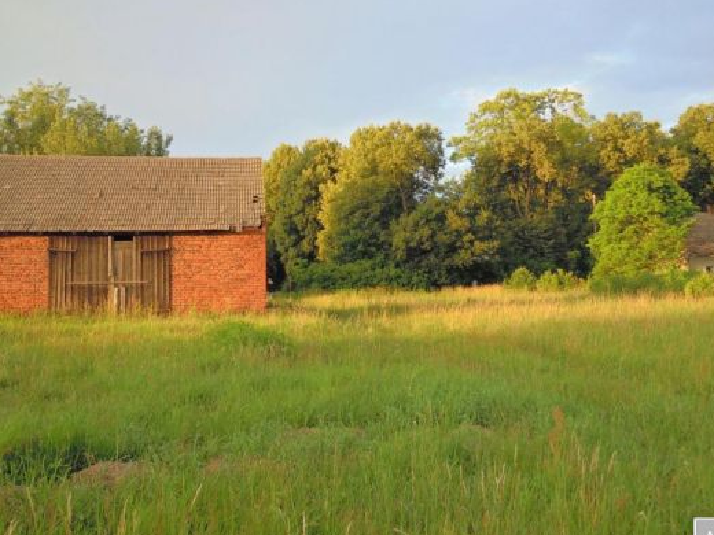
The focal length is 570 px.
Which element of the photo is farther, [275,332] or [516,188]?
[516,188]

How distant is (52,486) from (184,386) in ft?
9.99

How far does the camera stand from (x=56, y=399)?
6313 millimetres

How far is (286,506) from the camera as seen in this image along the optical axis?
10.8ft

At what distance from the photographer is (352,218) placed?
116 feet

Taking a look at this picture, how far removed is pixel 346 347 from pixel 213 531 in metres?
7.18

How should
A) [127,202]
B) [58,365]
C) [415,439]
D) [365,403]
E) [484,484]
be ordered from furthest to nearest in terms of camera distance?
[127,202]
[58,365]
[365,403]
[415,439]
[484,484]

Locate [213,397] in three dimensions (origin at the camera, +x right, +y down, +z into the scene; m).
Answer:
(-1.61, 1.46, 6.43)

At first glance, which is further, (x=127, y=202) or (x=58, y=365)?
(x=127, y=202)

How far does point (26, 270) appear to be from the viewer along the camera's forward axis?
17479mm

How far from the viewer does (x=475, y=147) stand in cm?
4186

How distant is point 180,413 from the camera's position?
555 centimetres

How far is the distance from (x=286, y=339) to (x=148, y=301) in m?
8.73

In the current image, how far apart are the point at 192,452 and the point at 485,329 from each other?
907cm

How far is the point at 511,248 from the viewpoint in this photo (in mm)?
37667

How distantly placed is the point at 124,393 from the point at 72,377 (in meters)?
1.55

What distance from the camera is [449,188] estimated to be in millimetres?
39812

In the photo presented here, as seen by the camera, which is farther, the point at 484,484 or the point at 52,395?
the point at 52,395

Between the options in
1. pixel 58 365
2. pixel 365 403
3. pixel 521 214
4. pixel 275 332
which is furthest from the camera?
pixel 521 214

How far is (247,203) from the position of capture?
1869 centimetres

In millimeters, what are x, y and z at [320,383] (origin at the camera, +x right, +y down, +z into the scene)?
(-439, 1407, 6900)

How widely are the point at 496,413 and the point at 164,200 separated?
51.5ft

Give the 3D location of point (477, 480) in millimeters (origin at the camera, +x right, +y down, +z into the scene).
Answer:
(789, 1401, 3708)
